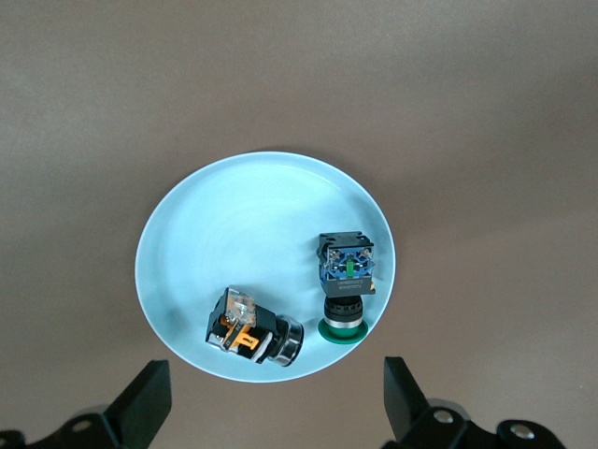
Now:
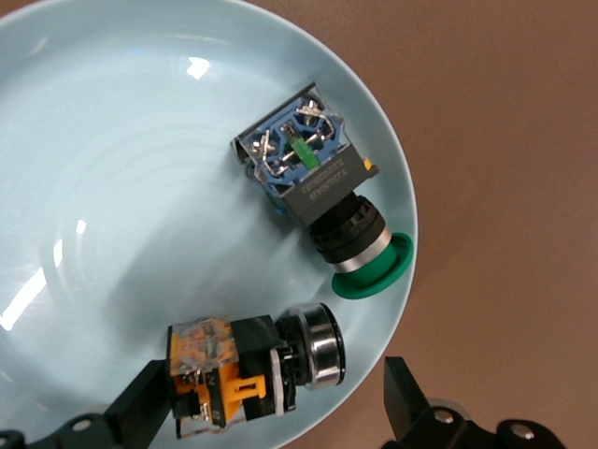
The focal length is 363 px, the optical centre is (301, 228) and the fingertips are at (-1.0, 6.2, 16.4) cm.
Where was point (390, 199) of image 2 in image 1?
[371, 305]
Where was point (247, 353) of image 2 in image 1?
[260, 326]
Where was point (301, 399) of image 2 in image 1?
[265, 362]
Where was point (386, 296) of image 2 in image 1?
[337, 347]
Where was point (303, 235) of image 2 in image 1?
[320, 292]
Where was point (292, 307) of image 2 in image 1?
[286, 316]
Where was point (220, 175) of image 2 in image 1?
[305, 244]
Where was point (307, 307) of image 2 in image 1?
[294, 322]
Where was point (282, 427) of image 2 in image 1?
[247, 368]
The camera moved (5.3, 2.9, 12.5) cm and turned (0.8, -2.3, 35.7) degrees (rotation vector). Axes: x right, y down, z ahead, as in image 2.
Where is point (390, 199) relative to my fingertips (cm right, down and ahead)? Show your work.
Same point in image 1: (371, 305)
Lens distortion: small
With the camera's turn undone = (371, 305) rotated by (-0.8, 2.3, -35.7) degrees = (419, 250)
Shift in y = 250 - 199 = 51 px
Pixels from centre = 250 - 228 = 22 px
Depth = (focal length × move down - pixels from centre × move ahead) / shift = (363 × 2.9 - 22 × 12.5) / 51 = (1052.7 - 275) / 51 = 777.7 / 51 = 15.2 cm
Right of the camera = (x - centre x) × depth / focal length = (390 - 301) × 15.2 / 363 = 3.7 cm
Down from the camera = (y - centre y) × depth / focal length = (199 - 228) × 15.2 / 363 = -1.2 cm
Offset = (right, down, depth) - fingertips = (3.7, -1.2, 15.2) - (-1.0, 6.2, 16.4) = (4.7, -7.4, -1.2) cm
Between the fingers? no
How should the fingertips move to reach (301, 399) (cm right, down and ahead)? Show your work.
Same point in image 1: (265, 362)
Lens distortion: small
With the camera's turn undone = (265, 362) rotated by (-0.8, 2.3, -35.7) degrees = (366, 359)
Shift in x = 366 - 301 = 65 px
Pixels from centre = 366 - 301 = 65 px
Depth = (focal length × move right - pixels from centre × move ahead) / shift = (363 × 5.3 - 65 × 12.5) / 65 = (1923.9 - 812.5) / 65 = 1111.4 / 65 = 17.1 cm
Right of the camera = (x - centre x) × depth / focal length = (301 - 301) × 17.1 / 363 = 0.0 cm
Down from the camera = (y - centre y) × depth / focal length = (399 - 228) × 17.1 / 363 = 8.1 cm
Offset = (right, down, depth) - fingertips = (0.0, 8.1, 17.1) - (-1.0, 6.2, 16.4) = (1.0, 1.9, 0.7) cm
Between the fingers? no
